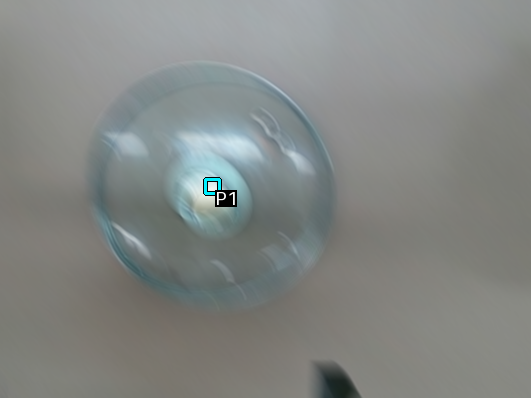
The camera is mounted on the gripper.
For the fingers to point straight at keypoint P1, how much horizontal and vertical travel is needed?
2.8 cm right, then 2.1 cm up

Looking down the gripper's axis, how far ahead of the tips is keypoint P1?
approximately 37.8 cm

